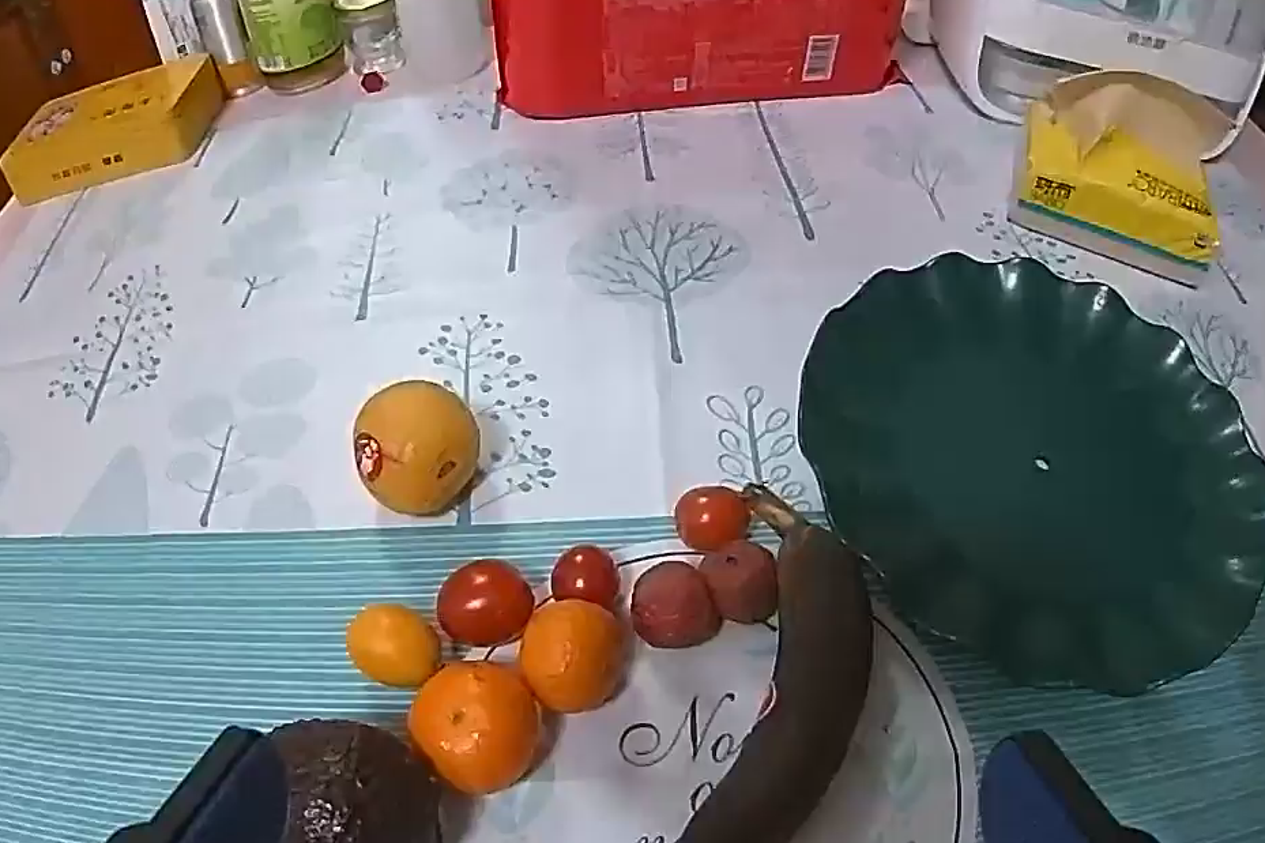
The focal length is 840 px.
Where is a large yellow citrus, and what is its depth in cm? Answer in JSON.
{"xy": [413, 443], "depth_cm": 31.5}
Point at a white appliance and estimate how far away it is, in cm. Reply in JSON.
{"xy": [1034, 6], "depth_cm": 42.1}
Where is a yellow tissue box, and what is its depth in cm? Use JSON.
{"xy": [140, 123], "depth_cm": 49.4}
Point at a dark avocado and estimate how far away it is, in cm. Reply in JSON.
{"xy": [360, 793], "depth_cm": 23.0}
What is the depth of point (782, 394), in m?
0.38
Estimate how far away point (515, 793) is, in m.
0.28
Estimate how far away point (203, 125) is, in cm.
54.2
